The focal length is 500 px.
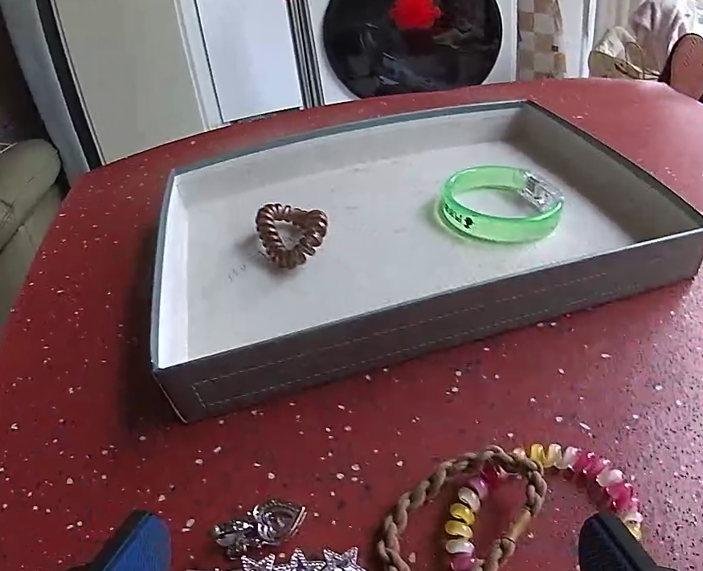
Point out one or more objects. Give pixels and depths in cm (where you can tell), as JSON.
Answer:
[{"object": "braided band", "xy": [461, 523]}, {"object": "grey tray", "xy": [433, 342], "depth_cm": 21.4}, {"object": "green bangle", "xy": [497, 205]}, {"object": "brown coil tie", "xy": [288, 235]}]

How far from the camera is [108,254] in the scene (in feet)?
1.120

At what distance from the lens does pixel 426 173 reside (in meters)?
0.354

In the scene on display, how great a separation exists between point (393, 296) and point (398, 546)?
5.08 inches

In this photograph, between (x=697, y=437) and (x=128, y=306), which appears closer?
(x=697, y=437)

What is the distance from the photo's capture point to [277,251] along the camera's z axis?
0.275 metres

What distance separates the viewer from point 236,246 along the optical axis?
30.5 centimetres

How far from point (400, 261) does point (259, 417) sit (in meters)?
0.116

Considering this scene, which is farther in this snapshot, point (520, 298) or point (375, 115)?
point (375, 115)

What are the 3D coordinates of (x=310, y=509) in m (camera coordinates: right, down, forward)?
(-0.016, 0.081, 0.167)

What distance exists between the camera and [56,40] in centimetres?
83.6

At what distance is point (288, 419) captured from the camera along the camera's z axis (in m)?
0.201

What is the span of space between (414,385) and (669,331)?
0.136 m

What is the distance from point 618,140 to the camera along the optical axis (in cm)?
39.9

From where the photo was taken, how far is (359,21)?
1193 mm

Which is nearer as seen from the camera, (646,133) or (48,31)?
(646,133)

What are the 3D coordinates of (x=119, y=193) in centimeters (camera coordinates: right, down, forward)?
(-21.7, -9.3, 42.8)

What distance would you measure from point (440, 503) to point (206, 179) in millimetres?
283
